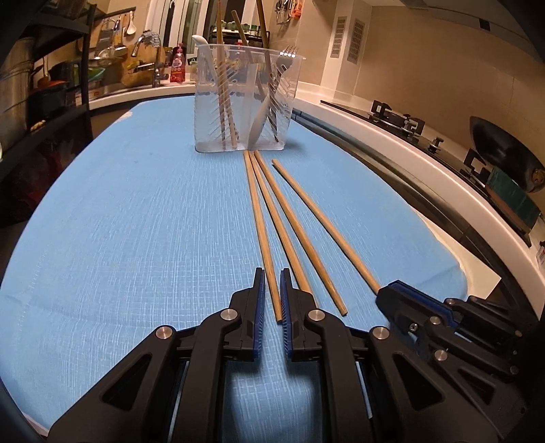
1. From where the camera sits, does the spot at pixel <138, 323> lie nearer than the spot at pixel <234, 116>?
(A) Yes (B) No
(A) Yes
2. Need depth of the spot at pixel <206, 47> from the camera.
(A) 3.4 inches (B) 7.2 inches (C) 1.6 inches (D) 0.8 inches
(B) 7.2 inches
3. Tell me the distance from the camera to the spot at pixel <332, 223>.
(A) 3.8 inches (B) 14.6 inches (C) 1.9 inches (D) 7.4 inches
(D) 7.4 inches
4. distance camera the spot at pixel <122, 175>
(A) 14.2 inches (B) 25.1 inches (C) 8.0 inches (D) 44.4 inches
(C) 8.0 inches
5. I'm trying to figure out if the spot at pixel <381, 173> or the spot at pixel <308, 59> is closer to the camera. Which?
(A) the spot at pixel <381, 173> (B) the spot at pixel <308, 59>
(A) the spot at pixel <381, 173>
